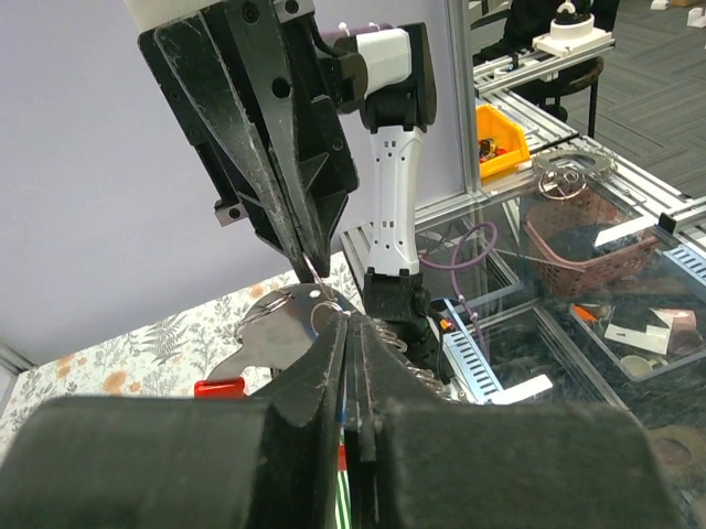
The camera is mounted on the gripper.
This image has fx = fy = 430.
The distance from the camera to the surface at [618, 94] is 2.681 m.
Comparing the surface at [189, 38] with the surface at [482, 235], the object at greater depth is the surface at [482, 235].
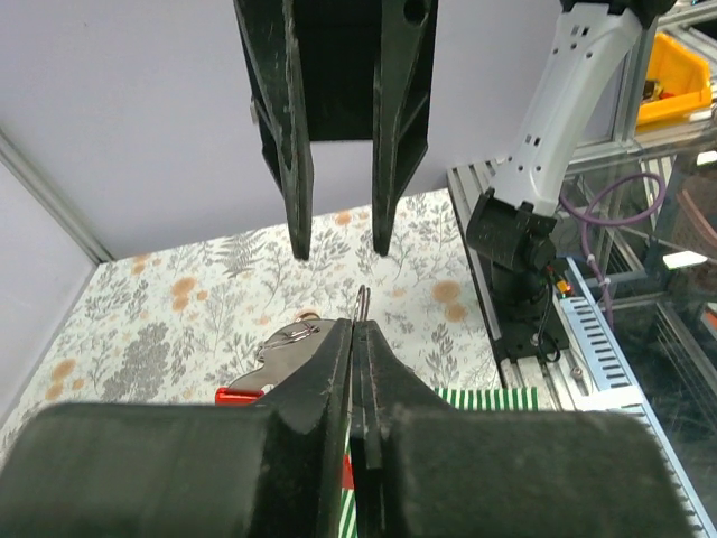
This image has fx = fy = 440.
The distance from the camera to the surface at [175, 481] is 0.030 m.
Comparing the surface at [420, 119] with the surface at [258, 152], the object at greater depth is the surface at [258, 152].
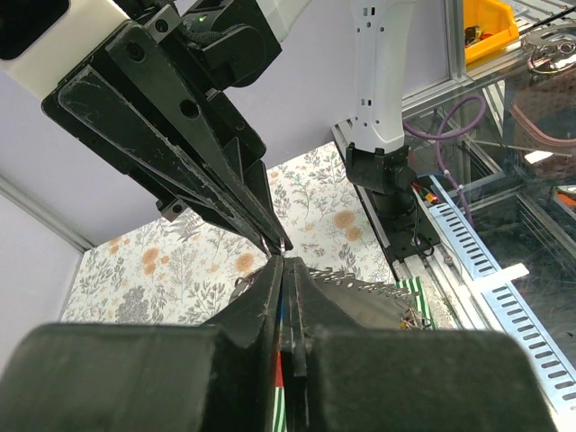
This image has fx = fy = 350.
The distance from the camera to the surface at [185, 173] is 0.165 m.
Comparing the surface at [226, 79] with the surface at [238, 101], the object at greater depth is the surface at [238, 101].
